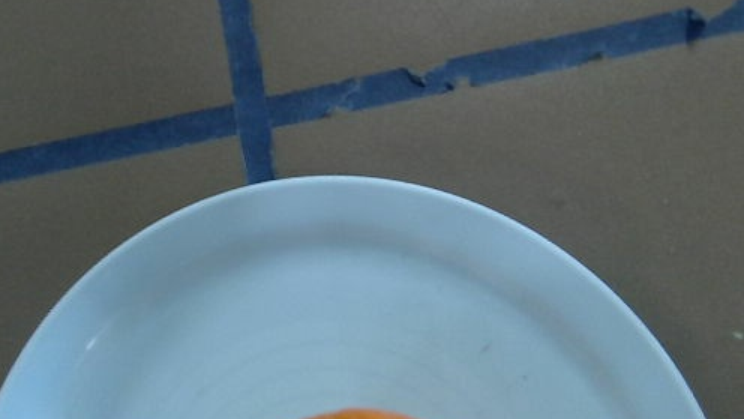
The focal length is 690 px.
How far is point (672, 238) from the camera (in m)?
0.18
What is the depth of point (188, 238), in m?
0.19
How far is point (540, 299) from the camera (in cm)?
17.6
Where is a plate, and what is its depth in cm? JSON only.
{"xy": [281, 302], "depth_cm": 19.3}
